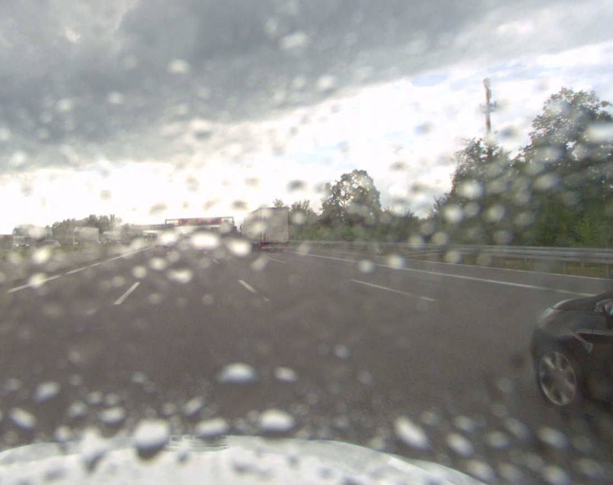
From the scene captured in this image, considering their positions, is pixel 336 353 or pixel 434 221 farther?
pixel 434 221

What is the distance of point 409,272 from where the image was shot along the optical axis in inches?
863

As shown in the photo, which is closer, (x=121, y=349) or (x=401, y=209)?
(x=121, y=349)

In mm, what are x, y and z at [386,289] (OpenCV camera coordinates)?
(1935, 1251, 15574)

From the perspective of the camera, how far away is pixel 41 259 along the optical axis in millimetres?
22269

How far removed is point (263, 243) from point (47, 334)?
39.4 metres

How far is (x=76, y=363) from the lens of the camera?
6.00 m

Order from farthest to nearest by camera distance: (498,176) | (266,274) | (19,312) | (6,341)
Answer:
(498,176) > (266,274) > (19,312) > (6,341)

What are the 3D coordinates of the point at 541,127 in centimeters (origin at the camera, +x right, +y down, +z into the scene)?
(1925, -983, 5274)

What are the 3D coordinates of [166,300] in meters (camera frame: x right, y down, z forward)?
(-3.39, 1.38, 12.51)

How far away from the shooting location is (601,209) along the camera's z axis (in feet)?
114

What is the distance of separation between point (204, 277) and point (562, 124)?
39906 millimetres

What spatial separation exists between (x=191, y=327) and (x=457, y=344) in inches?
155

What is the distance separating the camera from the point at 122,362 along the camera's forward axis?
20.2ft

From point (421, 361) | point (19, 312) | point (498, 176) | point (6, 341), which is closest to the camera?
point (421, 361)

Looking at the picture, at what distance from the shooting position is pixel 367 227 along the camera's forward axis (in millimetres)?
83902

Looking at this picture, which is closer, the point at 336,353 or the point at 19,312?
the point at 336,353

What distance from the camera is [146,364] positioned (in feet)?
20.1

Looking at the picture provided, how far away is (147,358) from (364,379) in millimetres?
2568

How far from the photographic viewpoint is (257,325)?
29.7 feet

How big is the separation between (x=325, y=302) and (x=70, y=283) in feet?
31.5

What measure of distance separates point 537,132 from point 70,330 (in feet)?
160

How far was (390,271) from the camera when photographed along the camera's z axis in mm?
22442
